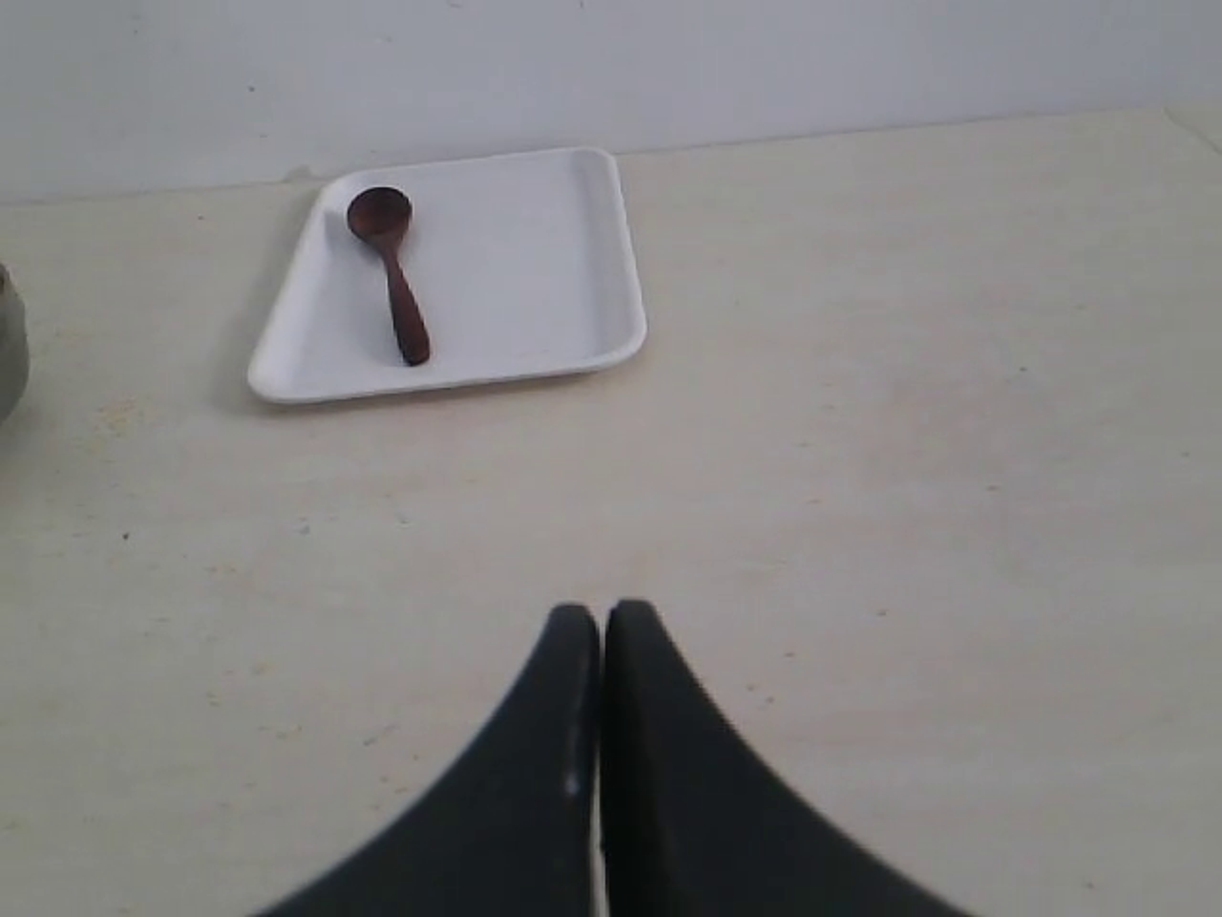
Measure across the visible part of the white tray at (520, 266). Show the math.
True size ≈ 19.5 cm
Edge pixels: (281, 293), (630, 254)
Size in pixels = √((630 - 281)² + (293 - 254)²) = 351 px
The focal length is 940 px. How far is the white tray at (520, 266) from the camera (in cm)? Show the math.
Depth = focal length · true size / size in pixels = 940 · 19.5 / 351 = 52.2 cm
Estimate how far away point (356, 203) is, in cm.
59.4
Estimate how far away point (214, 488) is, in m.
0.41
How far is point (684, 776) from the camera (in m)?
0.08
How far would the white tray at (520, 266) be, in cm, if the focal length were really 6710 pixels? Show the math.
Depth = focal length · true size / size in pixels = 6710 · 19.5 / 351 = 372.8 cm
